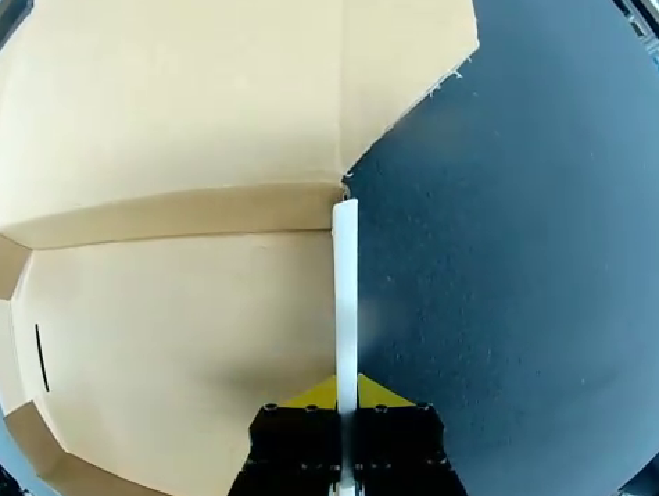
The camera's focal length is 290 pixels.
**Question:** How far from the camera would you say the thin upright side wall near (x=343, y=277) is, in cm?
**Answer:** About 7.5 cm.

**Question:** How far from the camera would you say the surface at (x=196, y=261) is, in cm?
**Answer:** About 10.7 cm.

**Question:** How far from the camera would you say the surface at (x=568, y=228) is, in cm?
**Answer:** About 11.2 cm.

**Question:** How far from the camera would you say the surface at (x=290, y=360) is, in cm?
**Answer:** About 10.6 cm.

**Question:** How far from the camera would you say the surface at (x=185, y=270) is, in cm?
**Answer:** About 10.7 cm.

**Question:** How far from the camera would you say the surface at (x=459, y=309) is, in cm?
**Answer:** About 10.9 cm.

